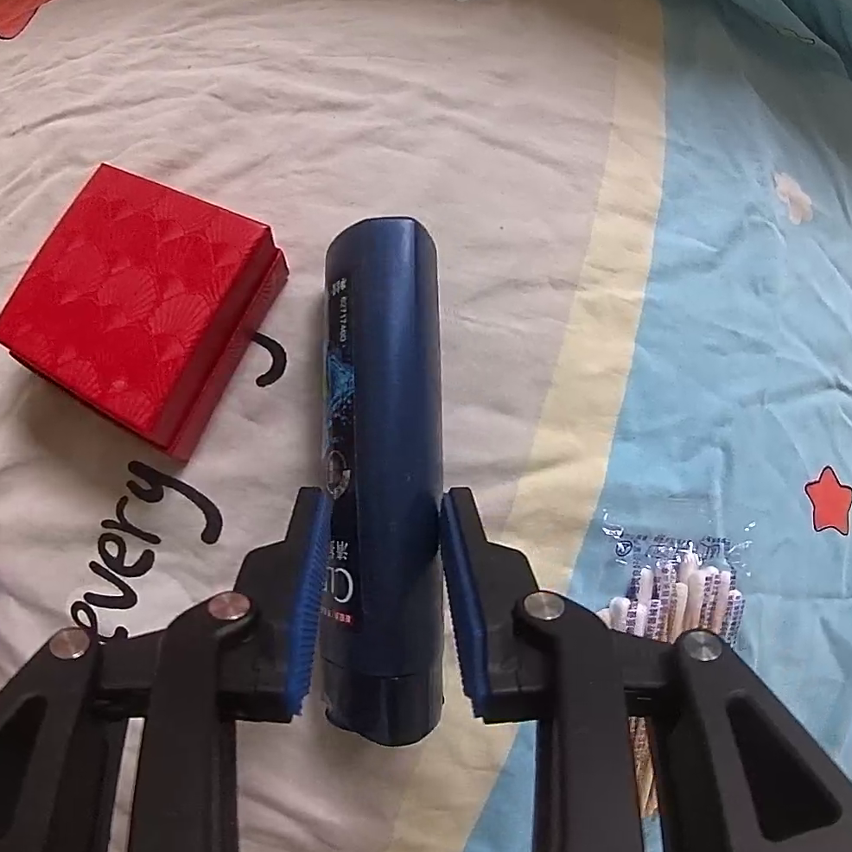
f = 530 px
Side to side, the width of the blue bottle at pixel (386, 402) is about 2.8 centimeters.
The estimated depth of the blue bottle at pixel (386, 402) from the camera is 12.5 centimeters.
